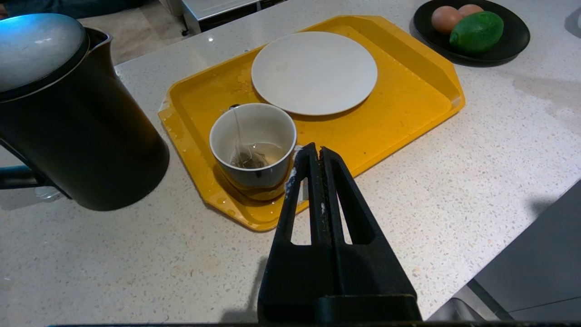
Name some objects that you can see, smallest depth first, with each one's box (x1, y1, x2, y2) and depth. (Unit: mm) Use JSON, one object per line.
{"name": "black electric kettle", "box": [0, 14, 169, 210], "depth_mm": 259}
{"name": "white mug", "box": [209, 103, 297, 201], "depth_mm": 339}
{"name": "tea bag", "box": [231, 108, 268, 169], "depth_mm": 363}
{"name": "green avocado", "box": [449, 11, 504, 55], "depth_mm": 474}
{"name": "yellow tray", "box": [158, 16, 465, 231], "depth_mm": 476}
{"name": "white plate", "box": [251, 32, 378, 115], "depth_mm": 486}
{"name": "brown egg", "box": [431, 6, 463, 34], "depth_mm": 521}
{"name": "black plate", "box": [413, 0, 530, 65], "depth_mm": 532}

